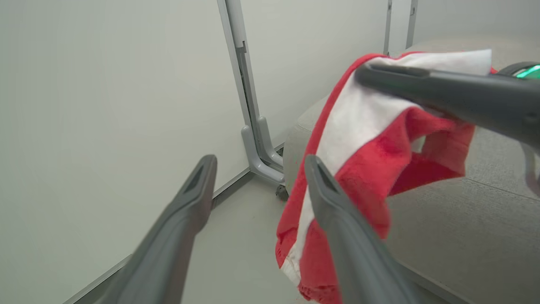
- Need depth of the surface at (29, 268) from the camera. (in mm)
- ~460mm
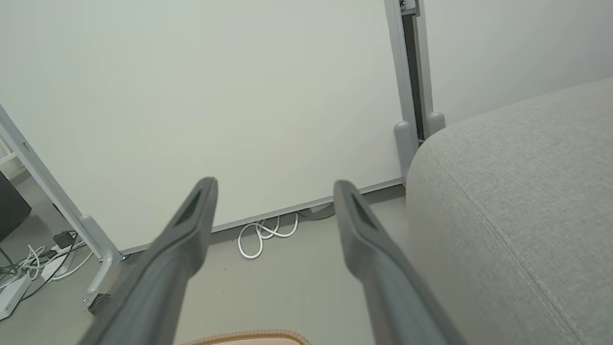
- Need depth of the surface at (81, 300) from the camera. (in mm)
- ~882mm
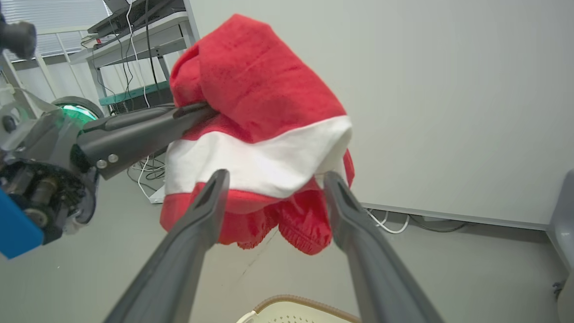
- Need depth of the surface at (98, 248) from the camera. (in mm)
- ~945mm
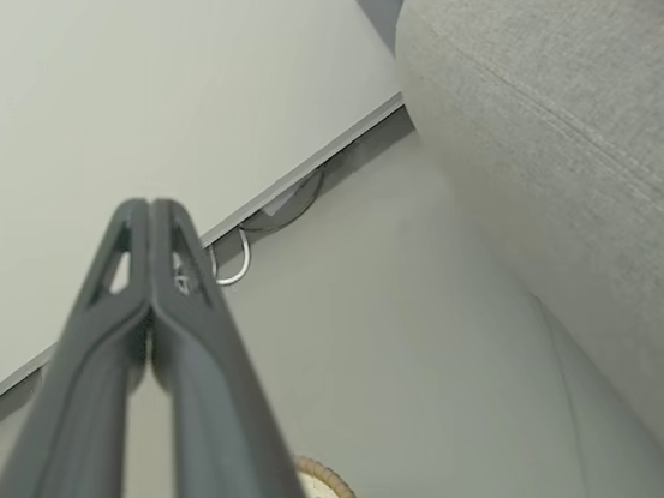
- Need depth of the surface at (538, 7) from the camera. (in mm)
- ~337mm
